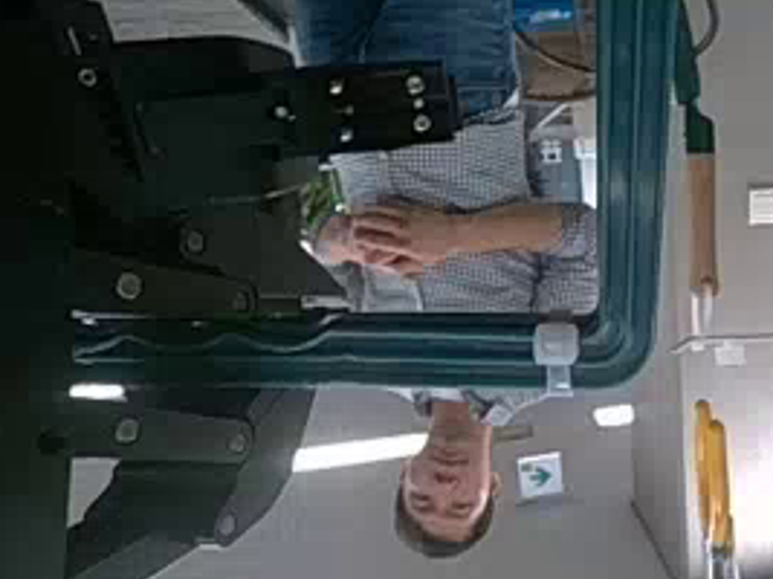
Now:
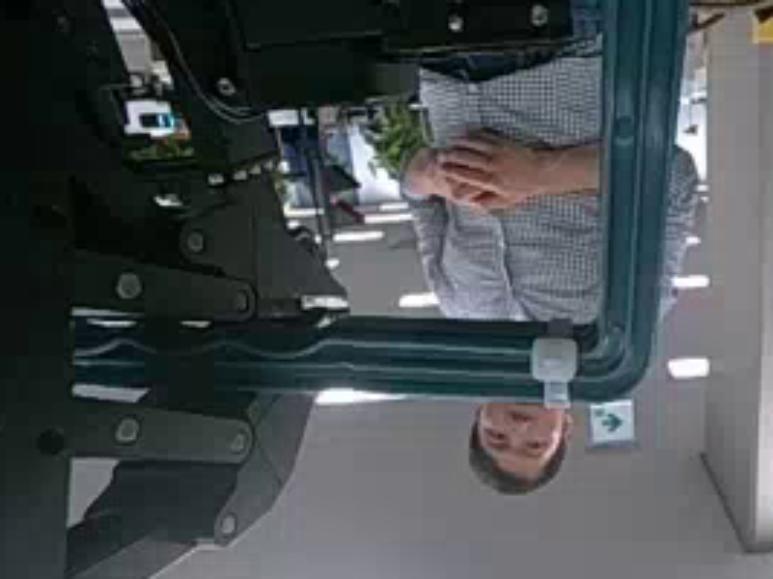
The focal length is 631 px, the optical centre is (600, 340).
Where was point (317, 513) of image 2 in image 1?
out of view
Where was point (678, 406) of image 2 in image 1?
[606, 455]
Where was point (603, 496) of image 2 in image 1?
[535, 553]
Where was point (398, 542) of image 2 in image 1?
out of view
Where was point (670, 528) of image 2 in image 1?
out of view
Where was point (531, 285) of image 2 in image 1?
hidden
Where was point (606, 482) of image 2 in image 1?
[538, 538]
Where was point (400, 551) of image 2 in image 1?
out of view
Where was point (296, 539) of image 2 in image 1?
out of view
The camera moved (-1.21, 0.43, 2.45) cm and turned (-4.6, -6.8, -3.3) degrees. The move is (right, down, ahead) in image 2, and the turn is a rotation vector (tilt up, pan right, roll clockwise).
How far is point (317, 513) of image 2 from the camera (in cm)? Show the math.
Match in image 1: out of view, so can't triangulate
Depth by eye ~ 290.7 cm
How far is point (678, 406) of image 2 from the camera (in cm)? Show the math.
Match in image 1: (606, 455)
Lens distortion: small
Corrected for the turn = (606, 455) rotated by (4.6, 6.8, 3.3) degrees = (676, 406)
Shift in x = 676 - 678 = -2 px, too small to triangulate
Depth by eye ~ 364.8 cm
